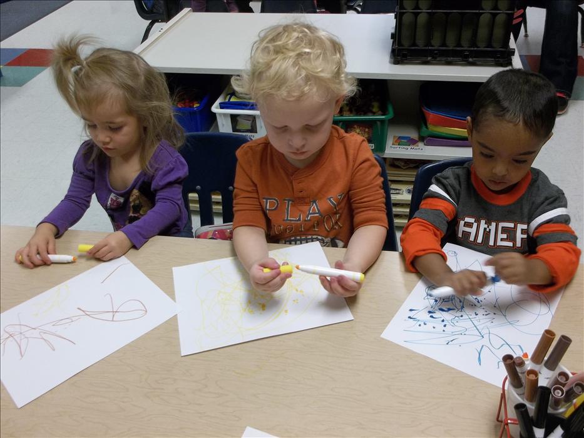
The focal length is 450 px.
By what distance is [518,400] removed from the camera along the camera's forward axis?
20.5 inches

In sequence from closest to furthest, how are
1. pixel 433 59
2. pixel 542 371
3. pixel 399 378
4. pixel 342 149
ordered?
pixel 542 371
pixel 399 378
pixel 342 149
pixel 433 59

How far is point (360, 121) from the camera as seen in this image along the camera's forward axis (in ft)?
5.65

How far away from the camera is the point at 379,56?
5.34 feet

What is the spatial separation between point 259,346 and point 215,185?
0.65 meters

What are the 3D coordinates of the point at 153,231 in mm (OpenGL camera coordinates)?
(-302, -28, -987)

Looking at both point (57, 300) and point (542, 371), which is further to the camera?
point (57, 300)

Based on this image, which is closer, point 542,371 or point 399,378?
point 542,371

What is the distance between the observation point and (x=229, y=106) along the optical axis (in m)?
1.75

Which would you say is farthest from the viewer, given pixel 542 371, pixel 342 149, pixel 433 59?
pixel 433 59

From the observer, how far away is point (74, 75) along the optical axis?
39.4 inches

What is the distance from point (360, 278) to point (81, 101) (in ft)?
2.38

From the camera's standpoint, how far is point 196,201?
206 centimetres

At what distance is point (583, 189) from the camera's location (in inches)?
82.1

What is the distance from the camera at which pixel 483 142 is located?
33.8 inches

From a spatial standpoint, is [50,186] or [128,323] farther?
[50,186]

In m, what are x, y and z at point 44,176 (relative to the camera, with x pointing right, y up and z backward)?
(-1.33, 0.23, -2.43)

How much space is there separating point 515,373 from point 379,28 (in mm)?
1655

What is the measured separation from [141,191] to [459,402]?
874 mm

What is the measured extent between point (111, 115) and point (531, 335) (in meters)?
0.94

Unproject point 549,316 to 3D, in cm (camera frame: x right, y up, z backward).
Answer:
(41, -16, -73)

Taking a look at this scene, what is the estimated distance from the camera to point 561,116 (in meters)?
2.60

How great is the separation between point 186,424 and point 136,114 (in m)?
0.73
